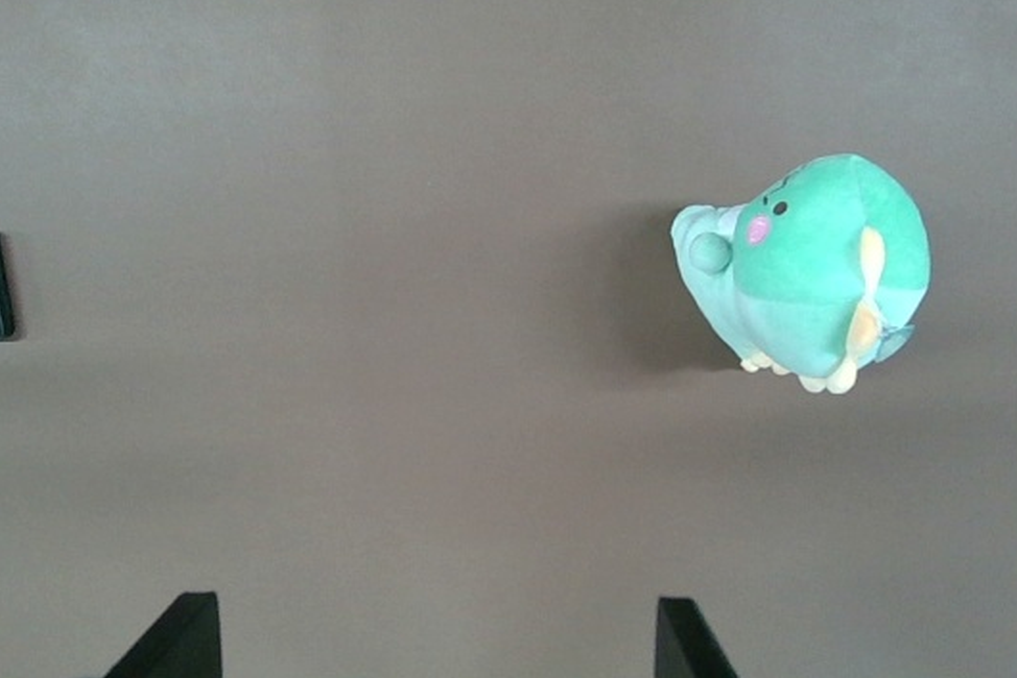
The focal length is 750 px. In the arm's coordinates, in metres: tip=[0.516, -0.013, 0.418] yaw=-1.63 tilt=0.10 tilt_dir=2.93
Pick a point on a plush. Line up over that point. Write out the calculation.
Plush: at (806, 275)
Where the gripper would land: (482, 305)
Offset right in the picture ≈ 0.179 m
Offset up in the picture ≈ 0.044 m
Picture right, in the arm's axes = (cos(yaw), sin(yaw)) = (cos(-1.63), sin(-1.63)) = (-0.059, -0.998)
Picture up, in the arm's axes = (-sin(yaw), cos(yaw)) = (0.998, -0.059)
Move = offset right · picture right + offset up · picture up = 0.179 · (-0.059, -0.998) + 0.044 · (0.998, -0.059) = (0.033, -0.181) m
New position = tip + move = (0.516, -0.013) + (0.033, -0.181) = (0.549, -0.194) m
Distance to move = √(0.033² + (-0.181)²) = 0.184 m
Lined up before moving (within 0.02 m)? 0.184 ≥ 0.02, so no
